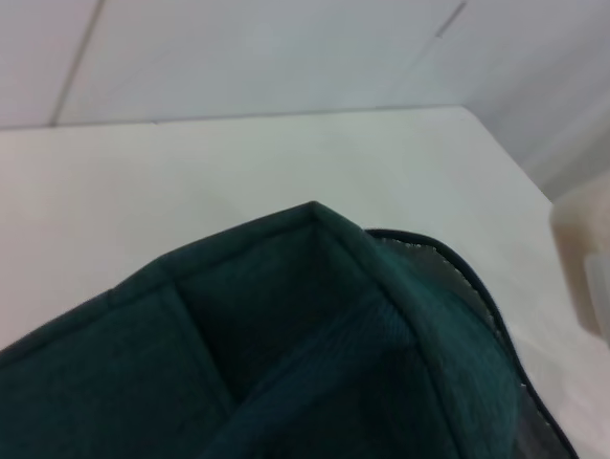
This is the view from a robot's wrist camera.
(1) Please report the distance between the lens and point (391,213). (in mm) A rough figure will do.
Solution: 623 millimetres
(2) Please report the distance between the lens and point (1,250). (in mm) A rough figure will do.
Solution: 371 millimetres
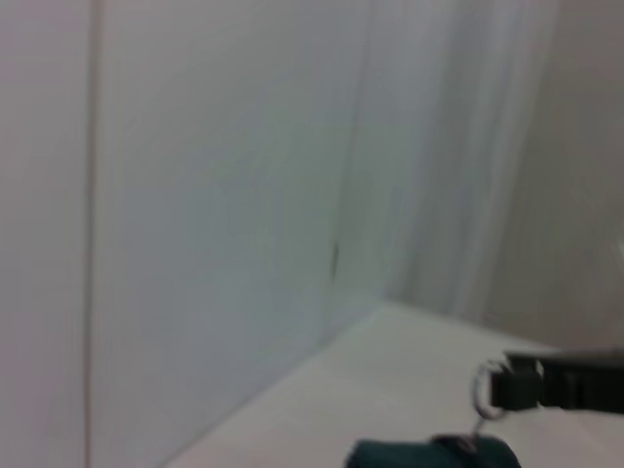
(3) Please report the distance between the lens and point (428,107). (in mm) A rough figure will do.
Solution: 900 millimetres
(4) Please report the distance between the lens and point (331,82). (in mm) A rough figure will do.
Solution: 625 millimetres
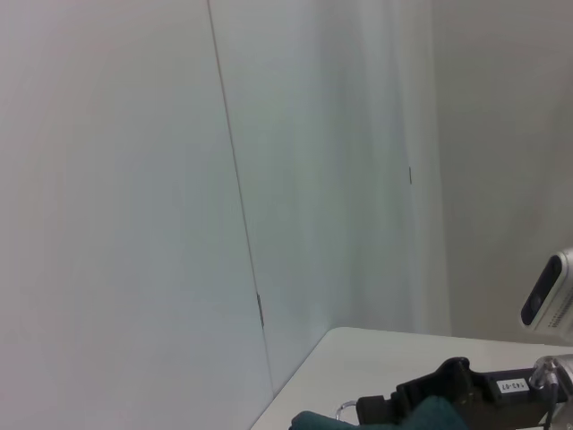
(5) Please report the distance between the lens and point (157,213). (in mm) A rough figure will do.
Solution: 523 millimetres
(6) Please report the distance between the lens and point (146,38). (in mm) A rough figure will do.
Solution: 509 millimetres
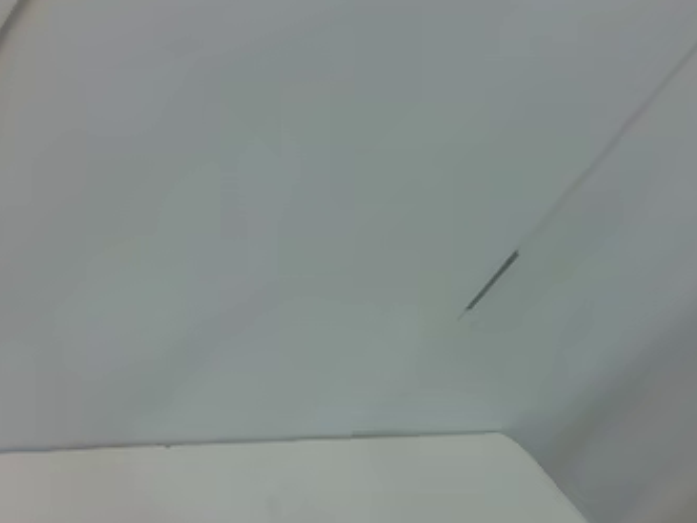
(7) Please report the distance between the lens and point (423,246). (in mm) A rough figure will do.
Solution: 634 millimetres
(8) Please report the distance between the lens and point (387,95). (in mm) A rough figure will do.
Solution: 518 millimetres
